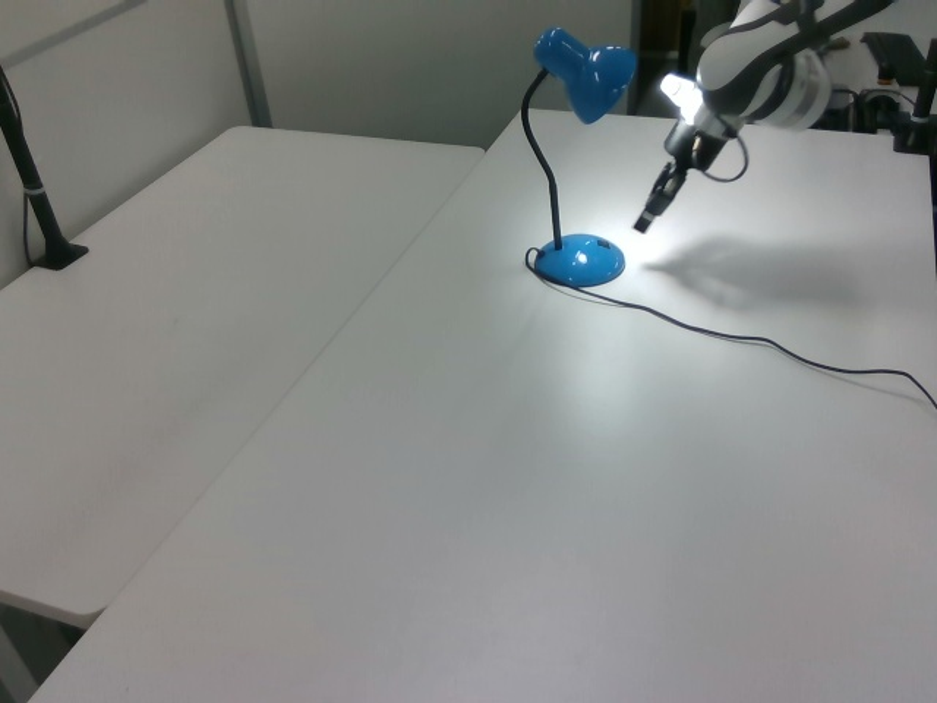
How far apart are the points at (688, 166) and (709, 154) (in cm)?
3.1
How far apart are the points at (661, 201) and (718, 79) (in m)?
0.236
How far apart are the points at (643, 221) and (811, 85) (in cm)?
31.4
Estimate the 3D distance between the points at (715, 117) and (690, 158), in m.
0.066
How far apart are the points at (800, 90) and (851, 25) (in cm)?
12.7
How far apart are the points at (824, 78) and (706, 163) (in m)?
0.196
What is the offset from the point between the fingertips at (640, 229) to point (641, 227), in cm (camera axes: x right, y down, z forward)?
-0.1, 0.0, -1.5
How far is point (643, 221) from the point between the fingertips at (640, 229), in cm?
2.2
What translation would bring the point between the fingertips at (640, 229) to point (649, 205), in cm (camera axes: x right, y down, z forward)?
0.2, -2.6, -5.7
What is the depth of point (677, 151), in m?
1.241
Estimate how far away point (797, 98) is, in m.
1.084
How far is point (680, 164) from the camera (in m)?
1.245
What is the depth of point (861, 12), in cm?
94.0
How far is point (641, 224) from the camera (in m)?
1.327
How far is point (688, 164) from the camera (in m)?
1.242
